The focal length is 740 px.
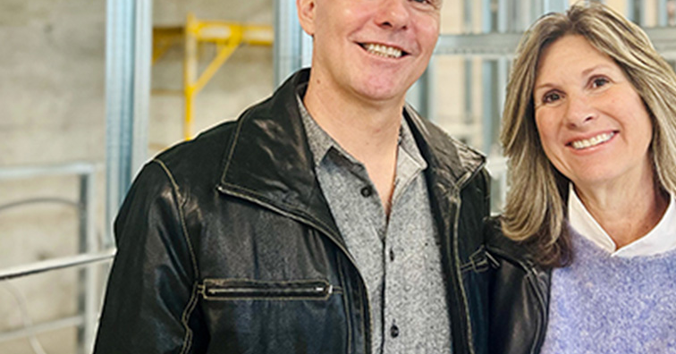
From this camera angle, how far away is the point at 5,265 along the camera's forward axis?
5.59 m

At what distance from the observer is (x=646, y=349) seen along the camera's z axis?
4.31 ft

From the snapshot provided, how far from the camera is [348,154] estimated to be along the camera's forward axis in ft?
4.70

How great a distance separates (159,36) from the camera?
19.5 feet

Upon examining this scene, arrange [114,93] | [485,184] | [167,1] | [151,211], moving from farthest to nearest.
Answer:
[167,1]
[114,93]
[485,184]
[151,211]

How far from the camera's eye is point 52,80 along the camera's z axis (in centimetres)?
569

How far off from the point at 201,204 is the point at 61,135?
4.84 metres

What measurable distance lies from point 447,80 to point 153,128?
3.83m

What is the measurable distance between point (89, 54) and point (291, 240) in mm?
5017

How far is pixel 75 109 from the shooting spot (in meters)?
5.85

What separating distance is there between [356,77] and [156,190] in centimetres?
42

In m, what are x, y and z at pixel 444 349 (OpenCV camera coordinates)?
(0.21, 0.33, 1.44)

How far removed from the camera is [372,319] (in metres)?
1.36

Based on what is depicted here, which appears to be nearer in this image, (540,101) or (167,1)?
(540,101)

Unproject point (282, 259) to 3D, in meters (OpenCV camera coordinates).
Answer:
(-0.10, 0.15, 1.34)

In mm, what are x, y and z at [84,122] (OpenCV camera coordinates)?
(-1988, -436, 5916)

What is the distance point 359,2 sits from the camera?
4.72 feet

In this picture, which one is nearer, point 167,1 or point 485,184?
point 485,184

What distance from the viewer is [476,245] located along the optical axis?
153 cm

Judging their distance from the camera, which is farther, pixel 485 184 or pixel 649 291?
pixel 485 184

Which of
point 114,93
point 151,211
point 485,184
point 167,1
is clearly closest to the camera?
point 151,211

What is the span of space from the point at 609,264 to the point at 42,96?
5.12 metres

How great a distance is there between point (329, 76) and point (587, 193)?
57 centimetres
